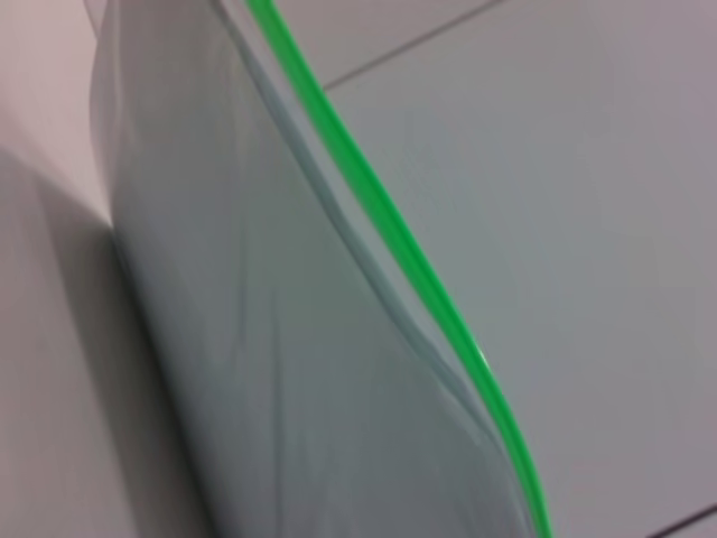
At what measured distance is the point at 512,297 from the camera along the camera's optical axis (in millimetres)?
448

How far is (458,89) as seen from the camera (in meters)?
0.522

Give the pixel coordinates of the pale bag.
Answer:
(279,337)

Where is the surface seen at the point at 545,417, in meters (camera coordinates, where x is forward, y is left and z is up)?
(0.412, -0.108, -0.089)

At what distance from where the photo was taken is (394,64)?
1.766ft

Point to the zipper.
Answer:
[393,223]

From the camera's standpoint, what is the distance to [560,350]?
16.81 inches

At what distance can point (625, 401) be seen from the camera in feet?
1.337

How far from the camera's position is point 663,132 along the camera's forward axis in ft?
1.556

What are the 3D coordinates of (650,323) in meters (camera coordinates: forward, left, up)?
(0.424, -0.176, -0.033)

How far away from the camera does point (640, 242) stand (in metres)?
0.446

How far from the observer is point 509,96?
51.1 cm

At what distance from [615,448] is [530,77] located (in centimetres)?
27.6

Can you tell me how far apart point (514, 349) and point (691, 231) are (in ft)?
0.453

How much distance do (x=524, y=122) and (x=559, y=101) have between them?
3.0cm

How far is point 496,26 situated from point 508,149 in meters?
0.112
